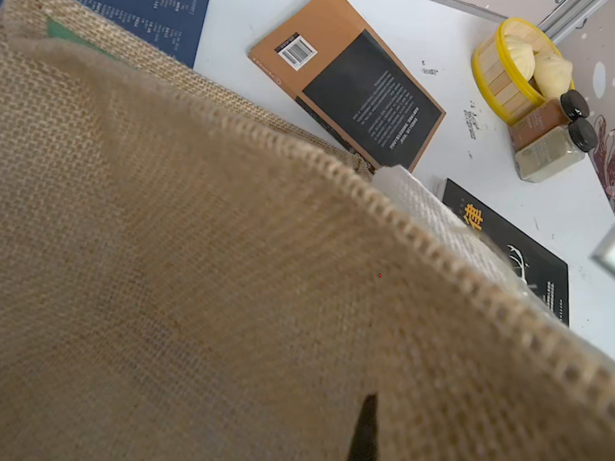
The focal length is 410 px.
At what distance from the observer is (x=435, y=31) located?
1.940 feet

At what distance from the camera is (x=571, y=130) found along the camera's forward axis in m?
0.476

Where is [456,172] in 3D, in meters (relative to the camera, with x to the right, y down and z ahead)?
(0.194, -0.070, 0.506)

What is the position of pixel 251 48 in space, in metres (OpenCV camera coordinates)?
(-0.058, -0.184, 0.443)

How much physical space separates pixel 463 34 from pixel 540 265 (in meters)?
0.374

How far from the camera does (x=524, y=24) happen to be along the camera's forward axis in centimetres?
58.3

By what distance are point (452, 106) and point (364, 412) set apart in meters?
0.539

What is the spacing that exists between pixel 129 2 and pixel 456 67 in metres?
0.434

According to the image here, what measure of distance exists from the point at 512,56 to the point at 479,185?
0.199 metres

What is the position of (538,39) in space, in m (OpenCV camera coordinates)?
(0.379, -0.293, 0.594)

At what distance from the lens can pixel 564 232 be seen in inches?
21.71

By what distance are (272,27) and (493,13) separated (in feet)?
1.676

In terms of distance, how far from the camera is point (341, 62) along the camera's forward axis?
46.5 centimetres

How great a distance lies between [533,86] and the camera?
569 mm

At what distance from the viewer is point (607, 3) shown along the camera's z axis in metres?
0.658

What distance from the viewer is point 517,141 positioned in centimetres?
56.3

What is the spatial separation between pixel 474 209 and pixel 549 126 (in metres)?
0.178

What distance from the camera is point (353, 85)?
18.14 inches
